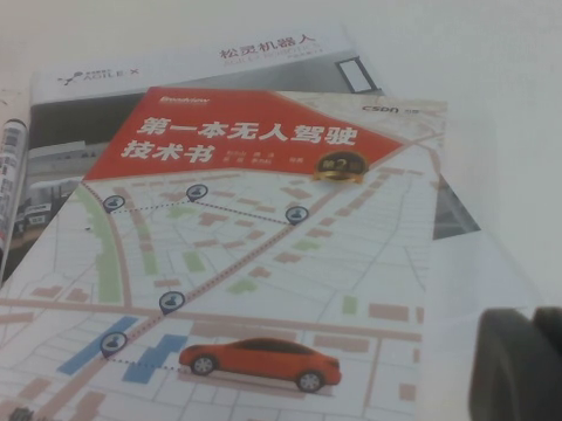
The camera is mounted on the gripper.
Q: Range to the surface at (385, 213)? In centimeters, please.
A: 32.7
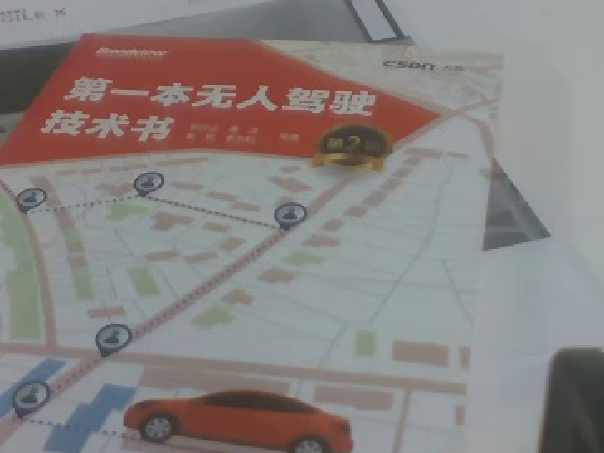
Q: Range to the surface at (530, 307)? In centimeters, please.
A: 31.4
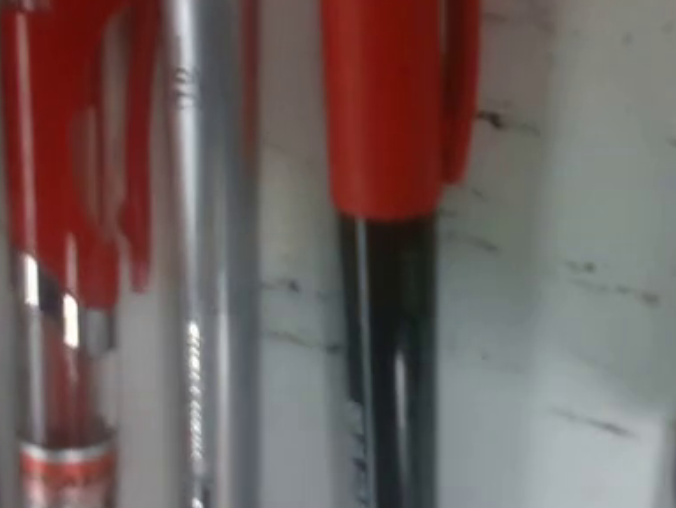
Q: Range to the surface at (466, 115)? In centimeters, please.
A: 11.5
